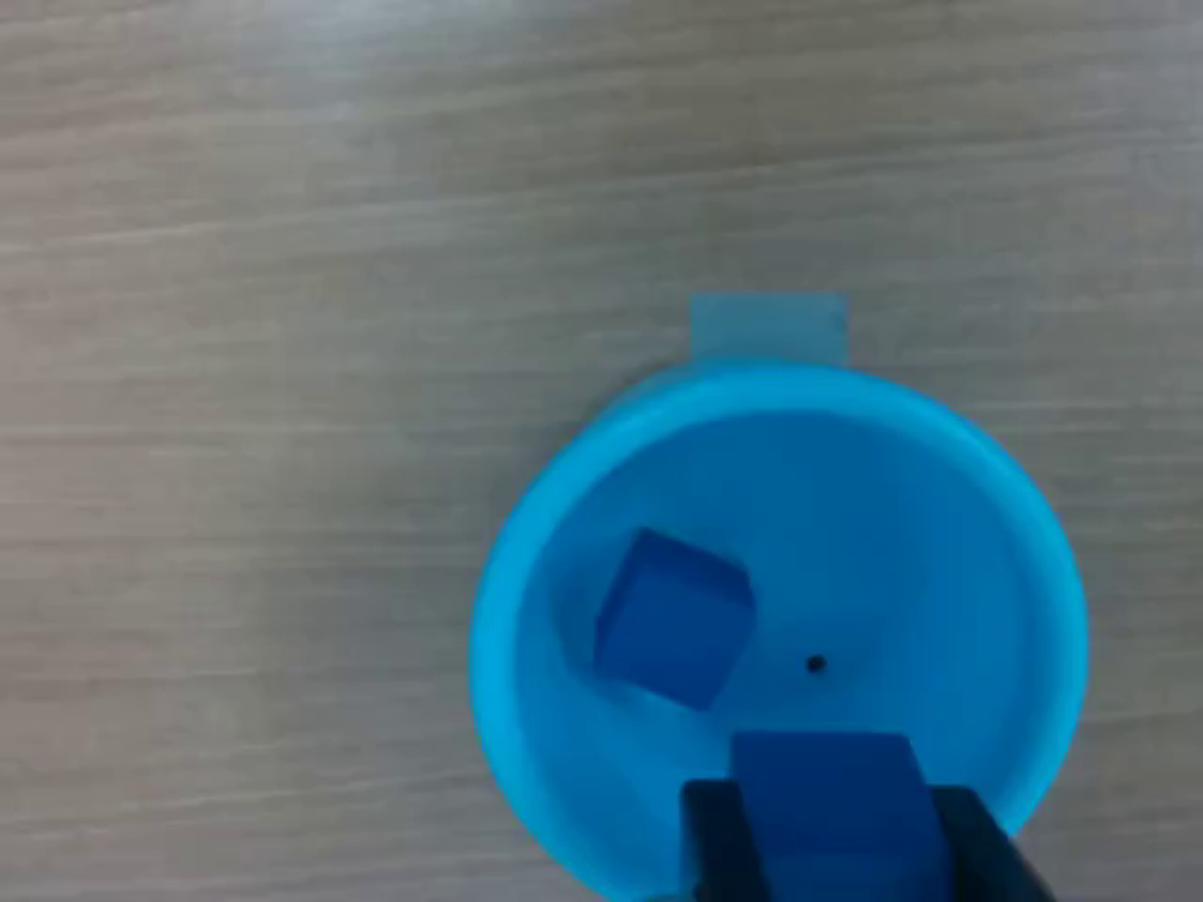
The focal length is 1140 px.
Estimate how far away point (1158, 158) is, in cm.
23.8
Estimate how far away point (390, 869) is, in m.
0.279
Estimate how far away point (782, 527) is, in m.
0.251
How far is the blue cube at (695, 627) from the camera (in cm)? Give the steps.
True size ~ 2.9 cm
Edge pixels: (610, 596), (744, 646)
Apparent size = sqrt((744 - 610)**2 + (646 - 596)**2) = 143 px
Depth = focal length * true size / apparent size = 1140 * 2.9 / 143 = 23.1 cm
